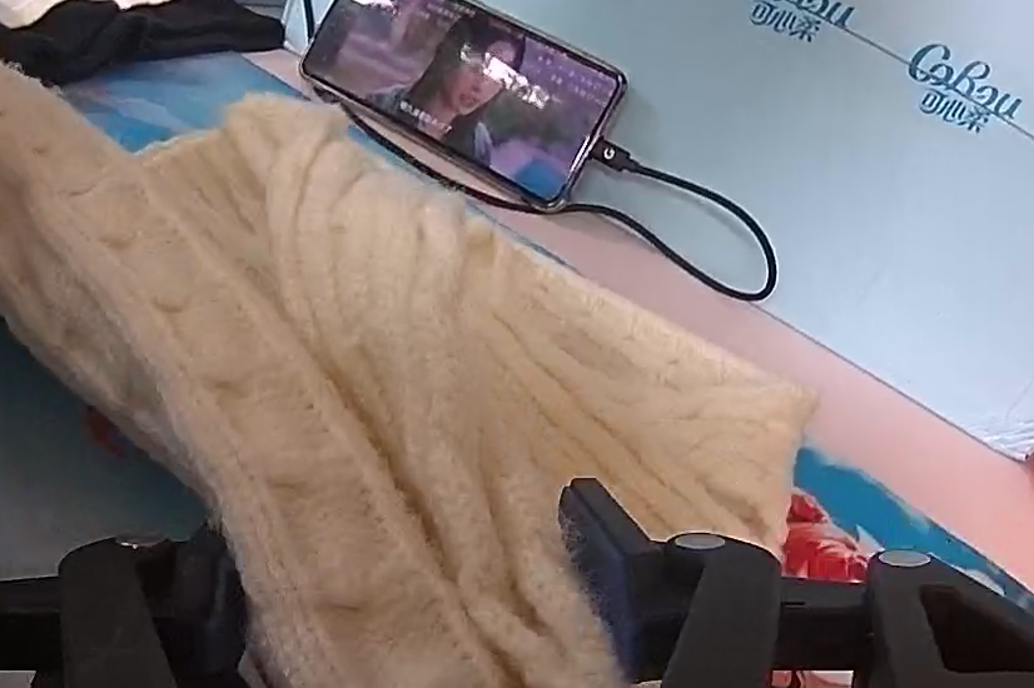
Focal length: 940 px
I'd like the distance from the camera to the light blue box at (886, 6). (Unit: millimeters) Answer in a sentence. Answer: Relative to the camera, the light blue box at (886, 6) sits at a depth of 366 millimeters.
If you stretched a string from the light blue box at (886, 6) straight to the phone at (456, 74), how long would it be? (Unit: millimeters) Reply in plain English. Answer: Straight-line distance, the light blue box at (886, 6) to the phone at (456, 74): 211 millimeters.
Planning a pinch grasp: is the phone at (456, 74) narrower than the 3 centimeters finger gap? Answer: nope
